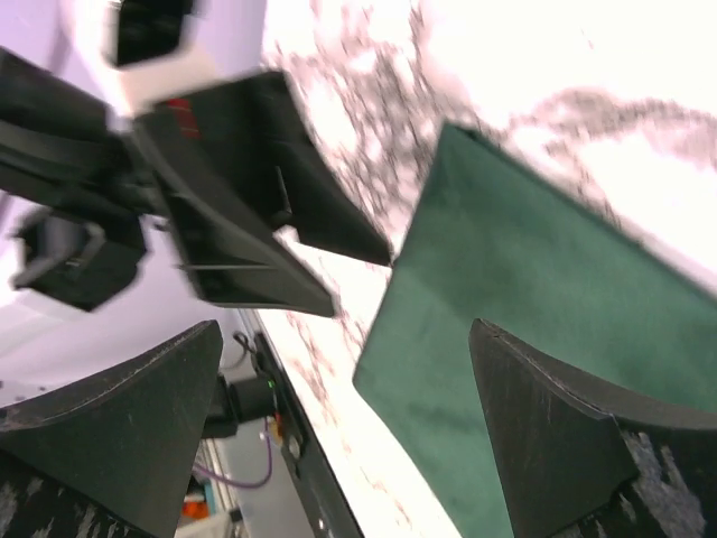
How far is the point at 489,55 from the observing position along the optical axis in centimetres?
25.9

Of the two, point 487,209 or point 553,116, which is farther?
point 487,209

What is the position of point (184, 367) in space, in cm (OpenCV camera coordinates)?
(-4.8, 2.6, 11.8)

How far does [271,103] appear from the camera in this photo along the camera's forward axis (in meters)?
0.234

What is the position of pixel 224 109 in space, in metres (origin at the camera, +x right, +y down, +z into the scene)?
(-0.071, -0.084, 0.227)

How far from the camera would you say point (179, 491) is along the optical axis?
0.378ft

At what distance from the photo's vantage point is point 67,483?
0.072m

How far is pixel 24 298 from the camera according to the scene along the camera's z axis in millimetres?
288

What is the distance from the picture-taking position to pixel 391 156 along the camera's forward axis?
35.2 cm

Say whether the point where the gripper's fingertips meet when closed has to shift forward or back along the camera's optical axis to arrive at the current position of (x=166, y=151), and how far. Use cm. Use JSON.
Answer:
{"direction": "forward", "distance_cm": 4.3}

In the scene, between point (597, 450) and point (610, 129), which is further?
point (610, 129)

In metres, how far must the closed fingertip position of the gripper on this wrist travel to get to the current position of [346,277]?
0.288

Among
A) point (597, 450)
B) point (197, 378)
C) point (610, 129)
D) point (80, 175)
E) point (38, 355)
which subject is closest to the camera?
point (597, 450)

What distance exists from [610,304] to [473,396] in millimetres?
120

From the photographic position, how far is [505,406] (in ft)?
0.376

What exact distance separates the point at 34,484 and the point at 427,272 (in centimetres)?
28.2

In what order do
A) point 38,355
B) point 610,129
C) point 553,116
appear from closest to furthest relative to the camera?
point 610,129, point 553,116, point 38,355

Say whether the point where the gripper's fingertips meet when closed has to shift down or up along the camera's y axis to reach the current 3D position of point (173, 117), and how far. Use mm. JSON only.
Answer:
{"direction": "up", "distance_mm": 89}

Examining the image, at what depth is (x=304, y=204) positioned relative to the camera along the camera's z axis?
0.255 m

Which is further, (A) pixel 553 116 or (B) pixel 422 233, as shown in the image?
(B) pixel 422 233

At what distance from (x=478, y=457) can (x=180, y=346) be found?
0.818 feet

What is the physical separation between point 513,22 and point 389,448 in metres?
0.348

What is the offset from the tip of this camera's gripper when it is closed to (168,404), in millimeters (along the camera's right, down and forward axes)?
(-42, 13, -40)

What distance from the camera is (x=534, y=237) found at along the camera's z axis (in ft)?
0.805

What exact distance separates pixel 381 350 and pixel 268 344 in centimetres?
32.1

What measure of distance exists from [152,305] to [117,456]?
79.6 cm

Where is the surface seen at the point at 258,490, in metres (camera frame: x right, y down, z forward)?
(-0.190, 0.402, 0.803)
